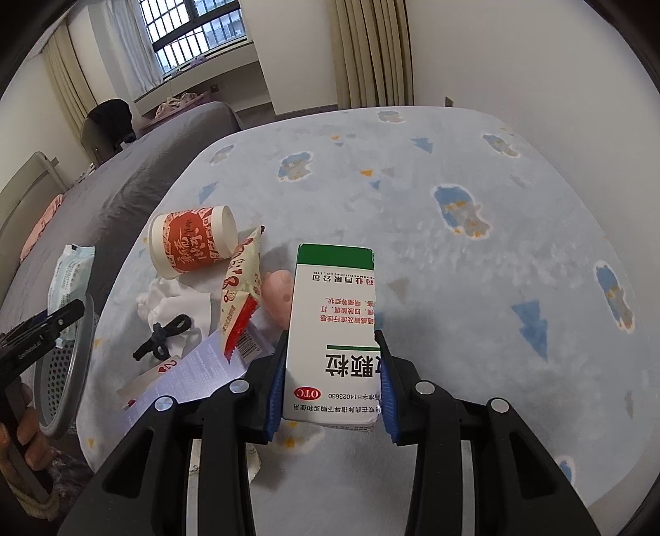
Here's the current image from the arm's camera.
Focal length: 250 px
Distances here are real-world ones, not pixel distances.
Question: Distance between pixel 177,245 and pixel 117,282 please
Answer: ~18.7 centimeters.

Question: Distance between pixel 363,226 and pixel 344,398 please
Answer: ~18.6 centimeters.

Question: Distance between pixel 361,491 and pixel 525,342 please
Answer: ~15.9 centimeters.

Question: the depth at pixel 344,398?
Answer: ~9.0 centimeters.

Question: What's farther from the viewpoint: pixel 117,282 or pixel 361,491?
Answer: Pixel 117,282.

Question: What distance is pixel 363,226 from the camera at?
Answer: ~24.5 centimeters.

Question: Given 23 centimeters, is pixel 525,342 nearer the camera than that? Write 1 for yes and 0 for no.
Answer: 1

